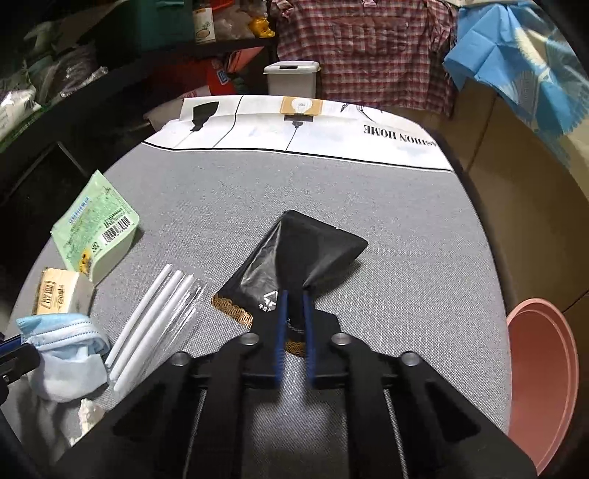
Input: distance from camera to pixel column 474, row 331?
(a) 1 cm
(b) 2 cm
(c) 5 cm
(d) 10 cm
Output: (d)
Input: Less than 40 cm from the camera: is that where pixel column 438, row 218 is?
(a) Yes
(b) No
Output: (a)
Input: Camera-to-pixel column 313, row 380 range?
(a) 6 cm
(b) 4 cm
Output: (a)
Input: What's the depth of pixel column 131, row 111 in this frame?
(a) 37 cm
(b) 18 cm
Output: (a)
